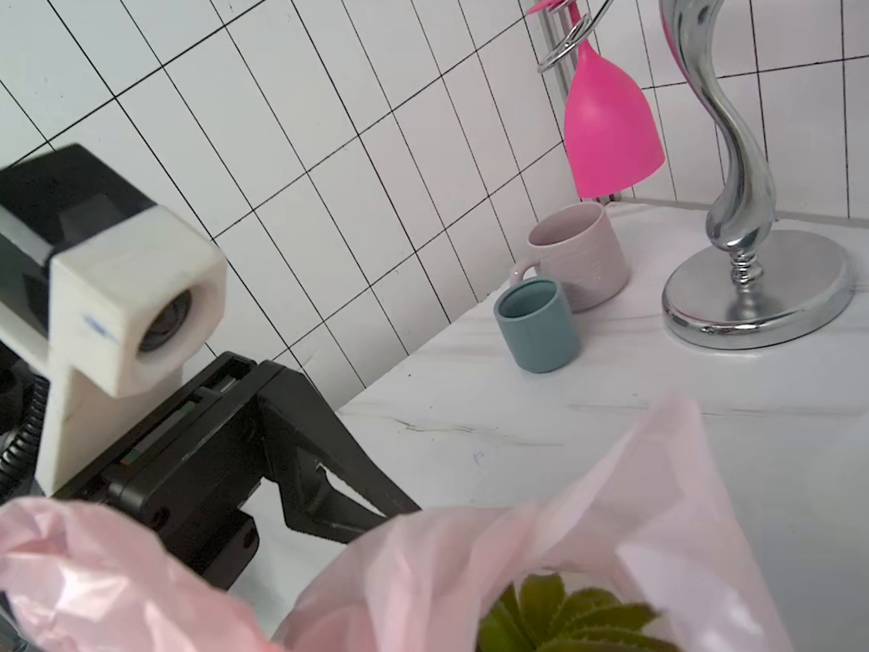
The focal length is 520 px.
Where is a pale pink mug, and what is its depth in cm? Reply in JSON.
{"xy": [573, 253], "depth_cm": 57.1}
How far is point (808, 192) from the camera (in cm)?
55.1
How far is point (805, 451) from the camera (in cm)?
36.2
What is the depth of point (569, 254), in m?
0.572
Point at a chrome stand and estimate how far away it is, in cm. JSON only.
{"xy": [768, 295], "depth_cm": 45.7}
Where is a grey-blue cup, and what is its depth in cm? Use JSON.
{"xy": [532, 311], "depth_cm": 57.4}
